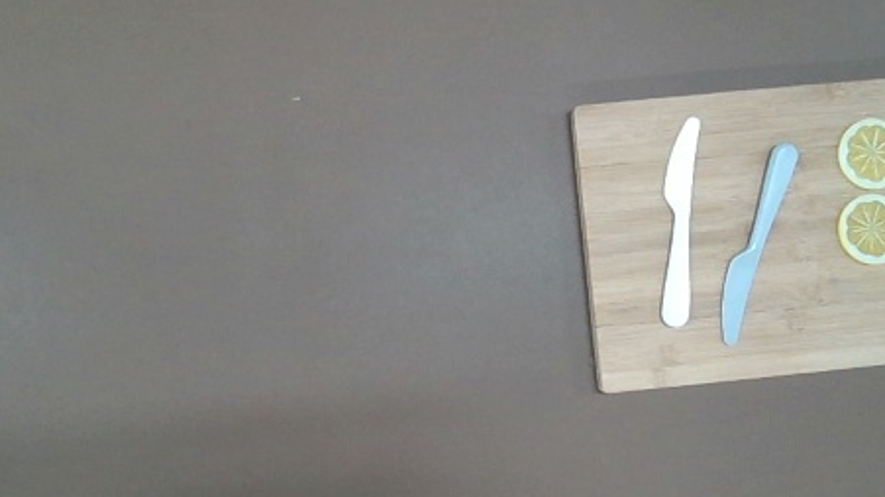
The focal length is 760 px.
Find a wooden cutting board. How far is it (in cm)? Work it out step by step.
Position in the image: (823, 313)
Opposite edges: (765, 91), (793, 373)
Span in pixels = √((793 - 765)² + (373 - 91)²) = 283 px
Physical span ≈ 23.6 cm
Depth = focal length × physical span / span in pixels = 760 × 23.6 / 283 = 63.4 cm
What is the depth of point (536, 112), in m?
0.642
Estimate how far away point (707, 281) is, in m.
0.626
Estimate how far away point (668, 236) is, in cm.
62.6
